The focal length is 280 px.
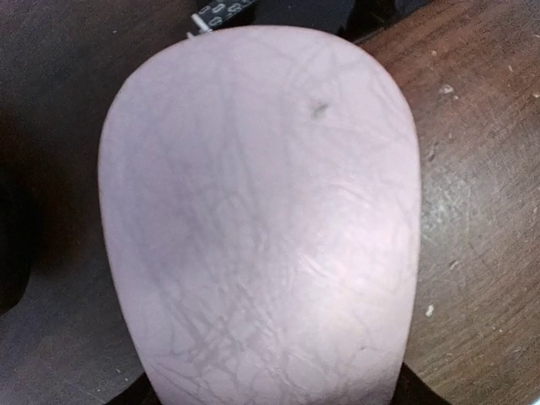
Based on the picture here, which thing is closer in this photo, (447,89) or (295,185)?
(295,185)

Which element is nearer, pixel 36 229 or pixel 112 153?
pixel 112 153

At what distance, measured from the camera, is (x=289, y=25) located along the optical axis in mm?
69

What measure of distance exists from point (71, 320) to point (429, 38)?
172mm

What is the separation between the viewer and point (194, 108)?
0.143 feet

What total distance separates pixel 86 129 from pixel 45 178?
27 mm

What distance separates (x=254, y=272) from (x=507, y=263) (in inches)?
4.06

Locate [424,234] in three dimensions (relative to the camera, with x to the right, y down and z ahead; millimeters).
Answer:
(48, 8, 83)

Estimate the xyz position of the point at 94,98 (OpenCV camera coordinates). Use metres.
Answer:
(-0.060, -0.037, 0.074)

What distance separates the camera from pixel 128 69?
72 mm

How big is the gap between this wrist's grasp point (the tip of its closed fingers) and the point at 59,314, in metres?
0.098

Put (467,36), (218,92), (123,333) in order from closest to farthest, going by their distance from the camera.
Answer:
(218,92) < (467,36) < (123,333)

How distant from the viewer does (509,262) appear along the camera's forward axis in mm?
86

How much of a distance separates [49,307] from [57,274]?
22 millimetres

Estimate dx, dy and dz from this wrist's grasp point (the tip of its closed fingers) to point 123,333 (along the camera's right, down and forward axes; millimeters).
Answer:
(-62, -4, 2)

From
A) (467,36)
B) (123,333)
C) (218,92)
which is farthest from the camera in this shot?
(123,333)

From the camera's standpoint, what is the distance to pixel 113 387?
0.342ft

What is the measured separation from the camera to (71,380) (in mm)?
106

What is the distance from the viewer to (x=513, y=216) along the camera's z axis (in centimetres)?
8.1

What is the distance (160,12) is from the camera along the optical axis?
68 mm

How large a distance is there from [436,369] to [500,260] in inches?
2.15

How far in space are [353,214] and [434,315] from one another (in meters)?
0.075

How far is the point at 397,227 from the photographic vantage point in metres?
0.048

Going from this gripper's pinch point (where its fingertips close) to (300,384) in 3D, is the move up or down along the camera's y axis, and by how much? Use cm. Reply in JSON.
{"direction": "up", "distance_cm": 1.7}

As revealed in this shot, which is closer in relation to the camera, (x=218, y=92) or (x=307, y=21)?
(x=218, y=92)

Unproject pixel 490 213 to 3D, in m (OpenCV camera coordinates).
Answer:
(0.075, 0.001, 0.081)

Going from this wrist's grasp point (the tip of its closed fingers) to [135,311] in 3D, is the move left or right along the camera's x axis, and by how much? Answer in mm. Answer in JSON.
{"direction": "left", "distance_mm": 29}
